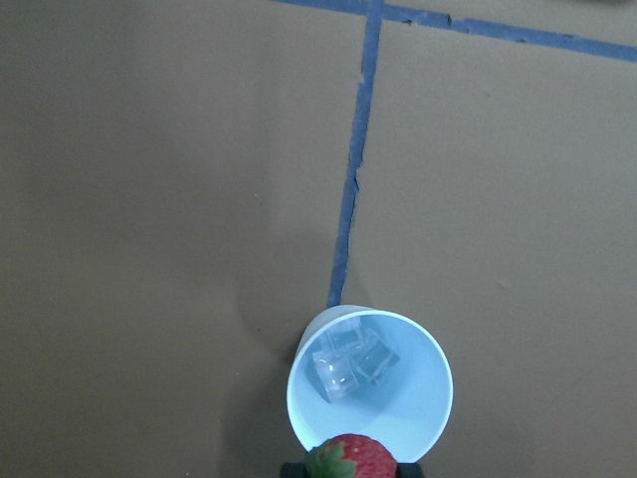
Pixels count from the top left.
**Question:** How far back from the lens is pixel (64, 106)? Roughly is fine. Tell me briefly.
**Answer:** Its depth is about 278 mm.

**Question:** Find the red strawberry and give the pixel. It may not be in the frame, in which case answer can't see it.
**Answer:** (350, 458)

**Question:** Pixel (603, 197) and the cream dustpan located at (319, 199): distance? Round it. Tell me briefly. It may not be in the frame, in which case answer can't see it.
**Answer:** can't see it

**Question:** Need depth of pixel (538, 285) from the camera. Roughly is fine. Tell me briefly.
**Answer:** Roughly 304 mm from the viewpoint.

